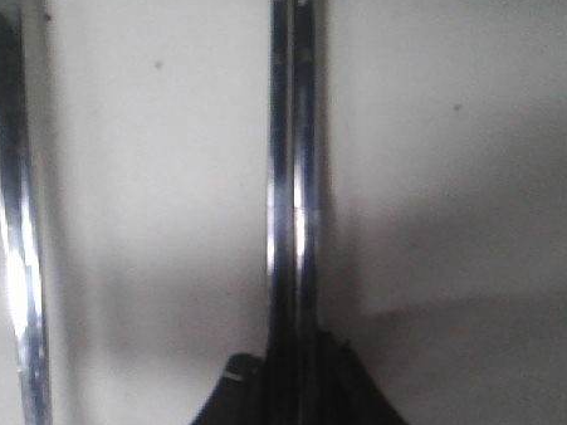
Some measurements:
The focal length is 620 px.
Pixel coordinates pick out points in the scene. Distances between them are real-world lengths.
the point at x=24, y=182 distance from the point at x=223, y=379 ... 6 centimetres
estimated depth of the point at x=424, y=226 ... 12 centimetres
depth of the point at x=223, y=379 ... 10 centimetres
